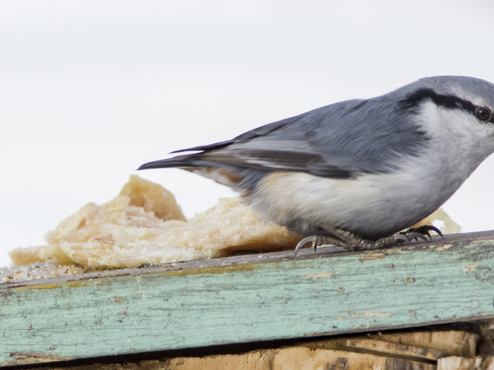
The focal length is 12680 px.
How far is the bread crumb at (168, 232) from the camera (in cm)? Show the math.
Endpoints: (14, 266), (297, 234)
Actual span: about 8.3 cm
Apparent span = sqrt((297 - 14)^2 + (266 - 234)^2) = 285 px
Distance from the camera = focal length * actual span / apparent span = 12680 * 8.3 / 285 = 369.3 cm
